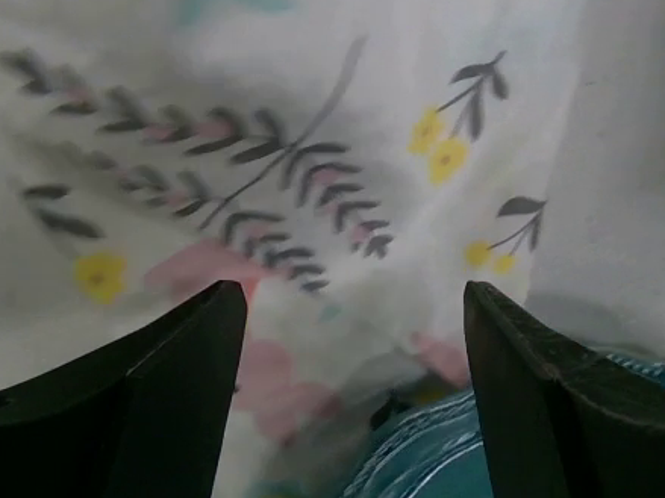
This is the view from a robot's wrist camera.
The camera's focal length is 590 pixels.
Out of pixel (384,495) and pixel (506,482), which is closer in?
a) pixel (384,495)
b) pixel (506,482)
b) pixel (506,482)
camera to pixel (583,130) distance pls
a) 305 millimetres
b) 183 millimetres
b) 183 millimetres
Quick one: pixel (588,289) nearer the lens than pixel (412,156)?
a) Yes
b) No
b) No
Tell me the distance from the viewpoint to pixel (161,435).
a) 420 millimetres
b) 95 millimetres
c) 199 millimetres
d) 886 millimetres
b) 95 millimetres
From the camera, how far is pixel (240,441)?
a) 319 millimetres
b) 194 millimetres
b) 194 millimetres
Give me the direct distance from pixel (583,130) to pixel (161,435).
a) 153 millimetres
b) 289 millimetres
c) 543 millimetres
a) 153 millimetres
